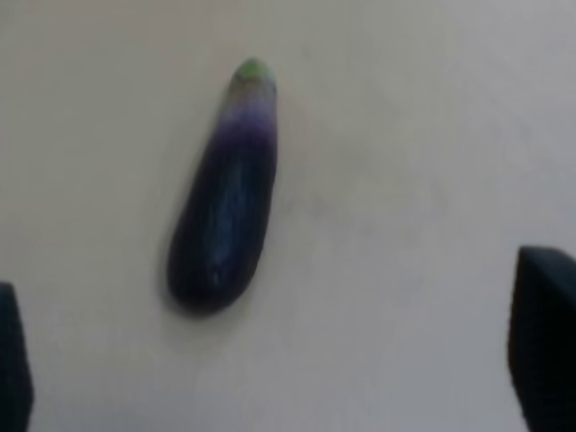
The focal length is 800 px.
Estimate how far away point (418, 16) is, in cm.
50.1
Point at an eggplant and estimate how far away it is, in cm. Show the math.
Location: (224, 222)
Opposite edges: (194, 176), (270, 200)
Size in the image = sqrt((270 - 194)^2 + (200 - 176)^2) = 80 px
Actual size: about 4.2 cm
Depth = focal length * actual size / size in the image = 800 * 4.2 / 80 = 42.0 cm
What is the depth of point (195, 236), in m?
0.388
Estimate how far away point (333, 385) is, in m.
0.381
